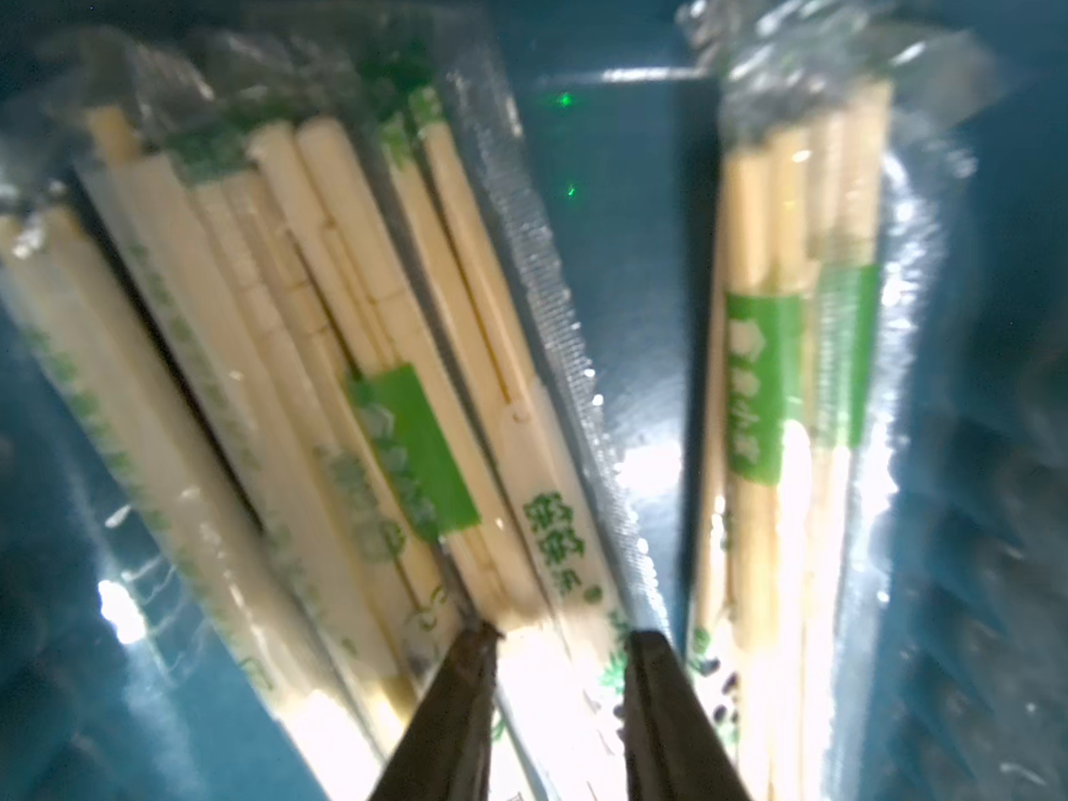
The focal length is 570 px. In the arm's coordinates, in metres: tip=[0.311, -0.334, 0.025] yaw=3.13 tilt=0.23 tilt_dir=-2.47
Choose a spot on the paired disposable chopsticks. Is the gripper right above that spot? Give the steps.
Paired disposable chopsticks: pixel (313, 324)
Spot straight below the gripper: (563, 657)
Error right in the picture ~ -0.032 m
Error up in the picture ~ 0.057 m
Picture right, in the arm's axes = (cos(yaw), sin(yaw)) = (cos(3.13), sin(3.13)) = (-1.000, 0.012)
Picture up, in the arm's axes = (-sin(yaw), cos(yaw)) = (-0.012, -1.000)
Move = error right * picture right + error up * picture up = -0.032 * (-1.000, 0.012) + 0.057 * (-0.012, -1.000) = (0.031, -0.057) m
New position = tip + move = (0.311, -0.334) + (0.031, -0.057) = (0.342, -0.391) m
Distance to move = sqrt(0.031**2 + (-0.057)**2) = 0.065 m
Lined up (within 0.02 m)? 0.065 >= 0.02, so no
